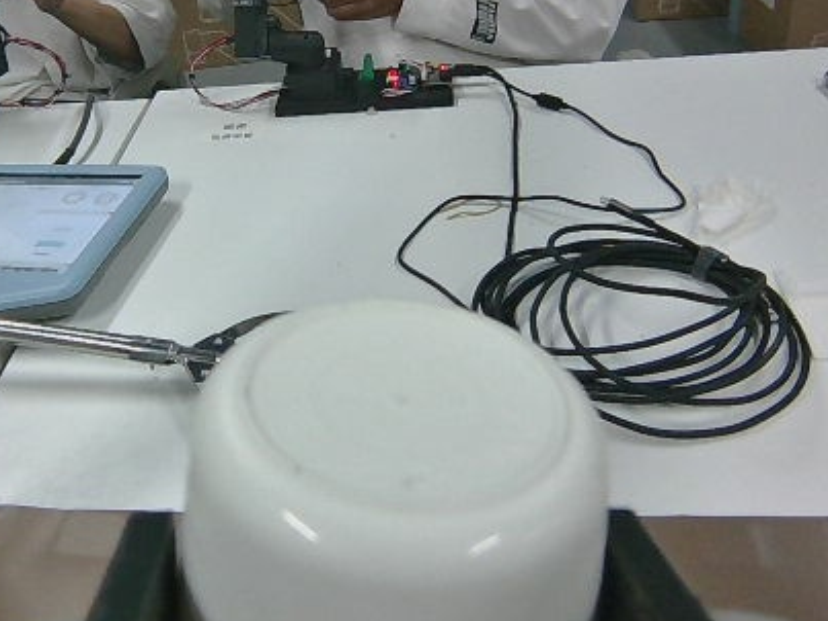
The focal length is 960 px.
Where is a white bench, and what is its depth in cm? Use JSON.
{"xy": [572, 192], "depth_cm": 86.6}
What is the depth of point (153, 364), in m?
0.73
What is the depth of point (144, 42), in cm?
144.0
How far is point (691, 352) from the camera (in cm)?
65.6
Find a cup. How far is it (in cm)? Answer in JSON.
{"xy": [391, 510], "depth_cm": 11.2}
